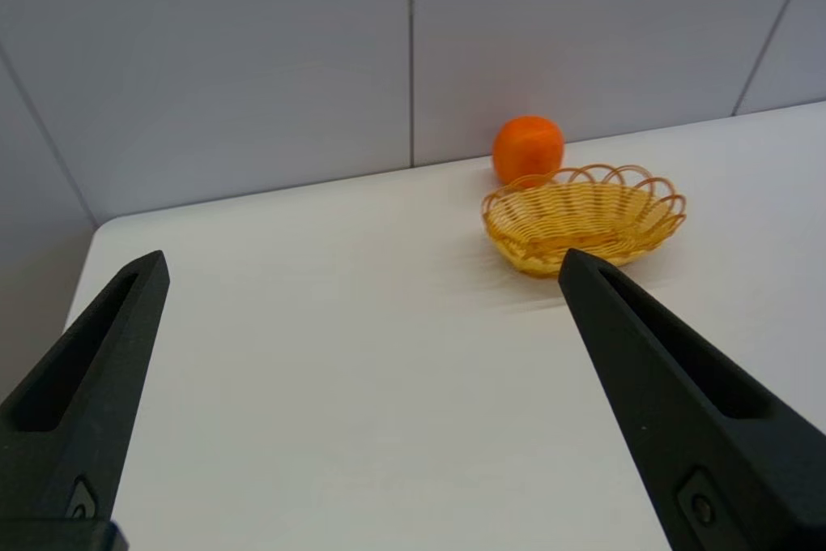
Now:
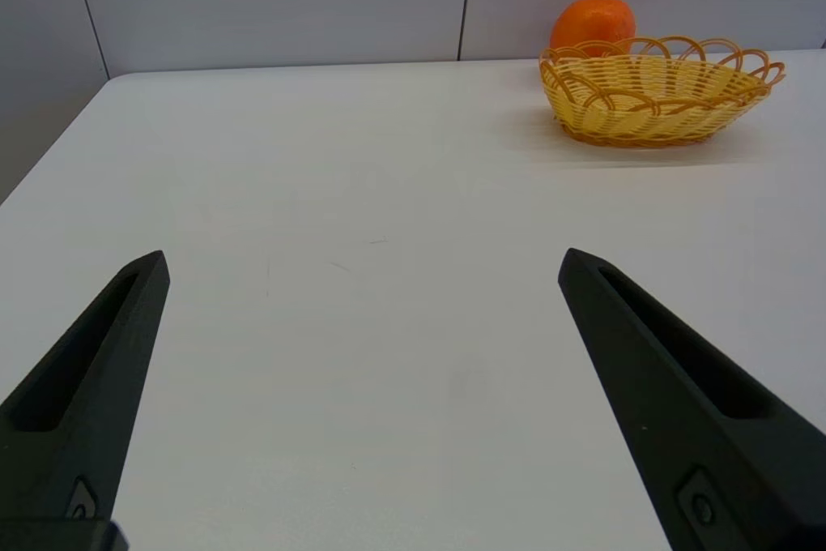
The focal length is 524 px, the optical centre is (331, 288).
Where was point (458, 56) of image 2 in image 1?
[411, 163]
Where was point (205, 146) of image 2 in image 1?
[198, 315]
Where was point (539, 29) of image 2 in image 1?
[481, 133]
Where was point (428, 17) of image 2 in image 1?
[380, 137]
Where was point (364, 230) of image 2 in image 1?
[349, 413]
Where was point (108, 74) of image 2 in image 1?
[95, 221]
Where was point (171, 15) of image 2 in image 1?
[144, 166]
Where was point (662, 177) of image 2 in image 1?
hidden
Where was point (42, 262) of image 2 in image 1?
hidden
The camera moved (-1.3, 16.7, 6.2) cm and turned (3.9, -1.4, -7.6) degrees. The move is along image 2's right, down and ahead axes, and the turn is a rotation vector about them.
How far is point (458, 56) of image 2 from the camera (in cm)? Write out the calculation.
Match in image 1: (411, 163)
Lens distortion: small
With the camera's turn undone = (411, 163) rotated by (-3.9, 1.4, 7.6) degrees = (436, 212)
Disparity in y = 212 - 56 = 156 px
Pixels from centre = 212 - 288 = -76 px
Depth = (focal length · move down - pixels from centre · move ahead) / disparity = (524 · 16.7 - (-76) · 6.2) / 156 = (8750.8 - (-471.2)) / 156 = 9222 / 156 = 59.1 cm
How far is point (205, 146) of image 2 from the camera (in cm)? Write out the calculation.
Match in image 1: (198, 315)
Lens distortion: small
With the camera's turn undone = (198, 315) rotated by (-3.9, 1.4, 7.6) degrees = (206, 334)
Disparity in y = 334 - 146 = 188 px
Pixels from centre = 334 - 288 = 46 px
Depth = (focal length · move down - pixels from centre · move ahead) / disparity = (524 · 16.7 - 46 · 6.2) / 188 = (8750.8 - 285.2) / 188 = 8465.6 / 188 = 45.0 cm
